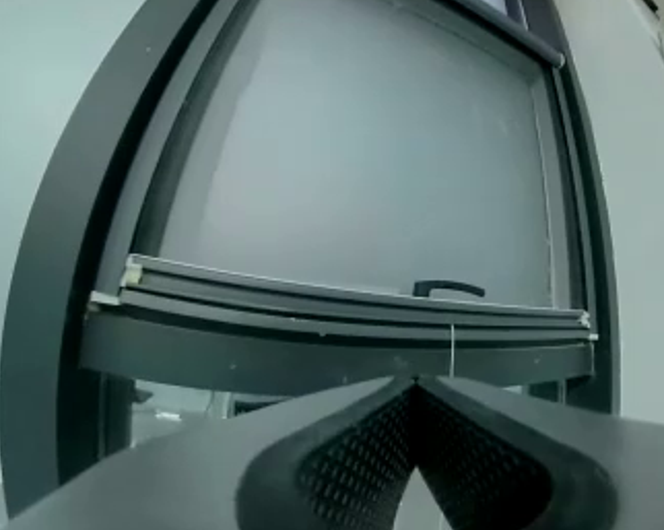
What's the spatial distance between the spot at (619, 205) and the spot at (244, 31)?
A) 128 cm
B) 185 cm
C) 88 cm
C) 88 cm

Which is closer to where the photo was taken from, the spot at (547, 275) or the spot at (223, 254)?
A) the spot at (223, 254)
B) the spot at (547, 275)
A) the spot at (223, 254)

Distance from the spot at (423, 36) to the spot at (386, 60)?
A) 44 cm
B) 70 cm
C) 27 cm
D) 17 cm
D) 17 cm

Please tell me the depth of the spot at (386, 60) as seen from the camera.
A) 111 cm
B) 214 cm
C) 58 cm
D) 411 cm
C) 58 cm

